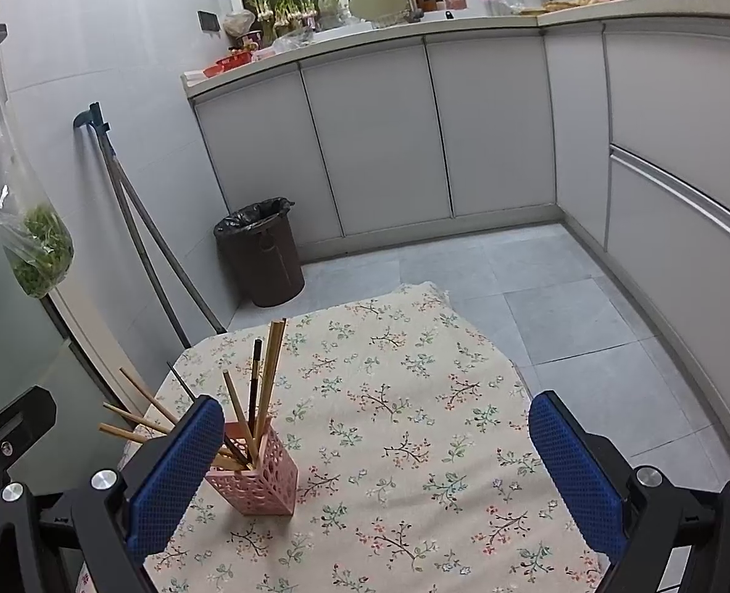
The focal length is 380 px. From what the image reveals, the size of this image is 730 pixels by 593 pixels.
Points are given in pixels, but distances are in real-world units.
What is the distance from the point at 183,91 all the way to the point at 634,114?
4.426ft

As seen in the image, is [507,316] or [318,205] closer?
[507,316]

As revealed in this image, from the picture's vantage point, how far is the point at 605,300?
0.926m

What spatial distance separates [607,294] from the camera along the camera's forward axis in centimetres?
94.6

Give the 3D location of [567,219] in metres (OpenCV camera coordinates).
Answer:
(0.746, -0.283, 1.245)

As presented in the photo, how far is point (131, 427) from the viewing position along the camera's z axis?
595 millimetres

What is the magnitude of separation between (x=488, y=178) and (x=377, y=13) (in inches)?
33.74

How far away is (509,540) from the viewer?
0.991ft

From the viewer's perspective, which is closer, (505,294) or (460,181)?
(505,294)

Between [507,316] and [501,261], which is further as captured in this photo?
[501,261]

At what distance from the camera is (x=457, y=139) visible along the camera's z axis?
118.3cm

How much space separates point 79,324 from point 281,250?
0.771m

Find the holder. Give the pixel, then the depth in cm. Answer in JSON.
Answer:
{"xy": [258, 475], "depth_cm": 33.1}

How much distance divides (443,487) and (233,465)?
22.9 cm

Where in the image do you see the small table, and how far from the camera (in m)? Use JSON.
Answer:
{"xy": [415, 441], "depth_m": 0.438}

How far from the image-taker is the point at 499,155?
1204 mm

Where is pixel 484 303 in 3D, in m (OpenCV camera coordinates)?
(0.343, 0.020, 1.056)

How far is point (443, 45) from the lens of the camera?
1005mm

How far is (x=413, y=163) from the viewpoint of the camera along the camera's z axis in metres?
1.243
